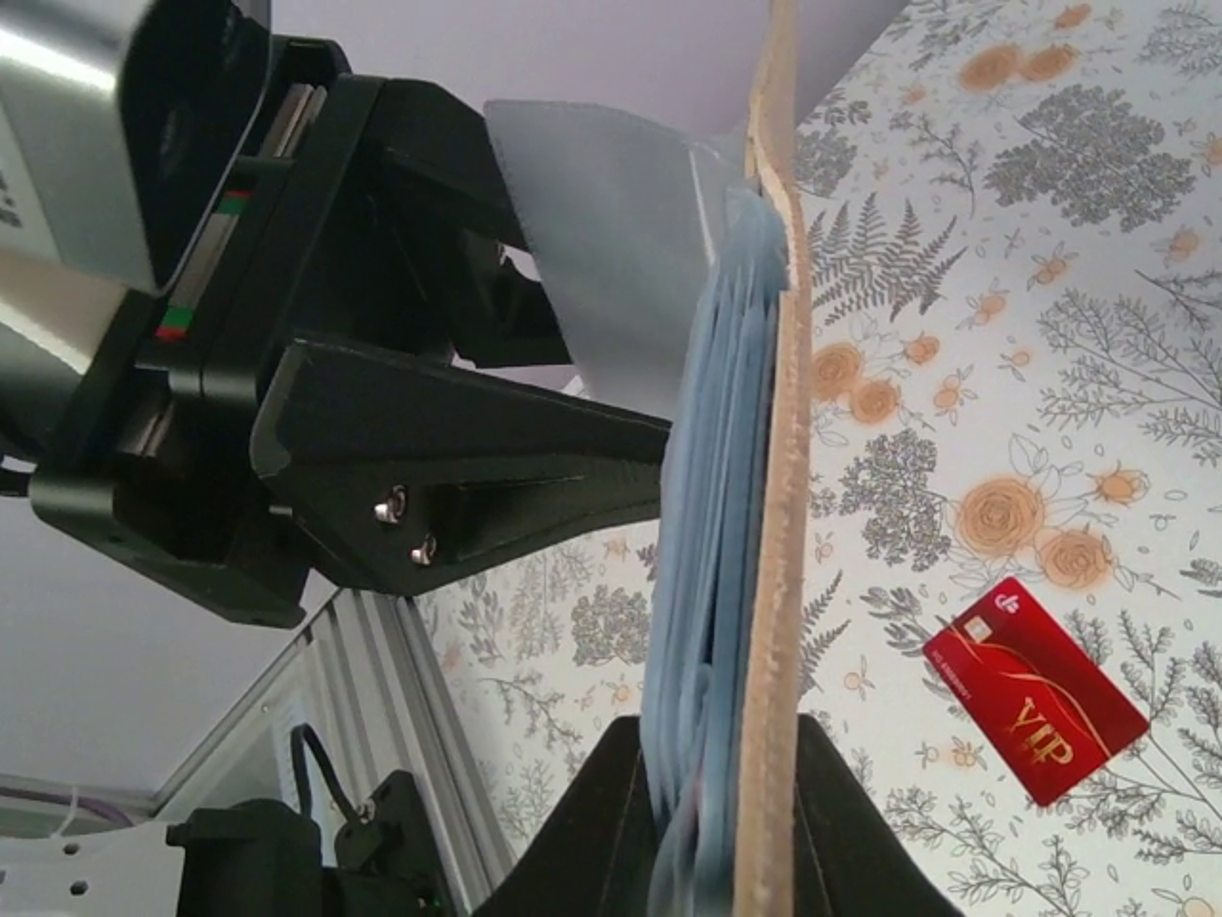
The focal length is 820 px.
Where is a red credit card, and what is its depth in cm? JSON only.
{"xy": [1045, 702], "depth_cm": 34.0}
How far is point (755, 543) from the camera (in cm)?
7.6
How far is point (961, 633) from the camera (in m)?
0.373
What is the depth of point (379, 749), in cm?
56.9
